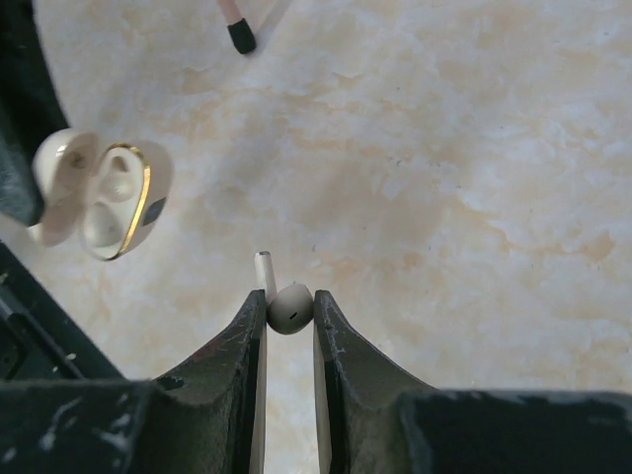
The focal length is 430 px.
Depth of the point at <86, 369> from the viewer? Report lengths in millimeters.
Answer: Roughly 367 millimetres.
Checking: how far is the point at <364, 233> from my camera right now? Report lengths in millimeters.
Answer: Maybe 313 millimetres.
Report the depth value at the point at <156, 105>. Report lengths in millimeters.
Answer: Close to 405 millimetres.
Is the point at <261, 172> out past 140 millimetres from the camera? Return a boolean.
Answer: True
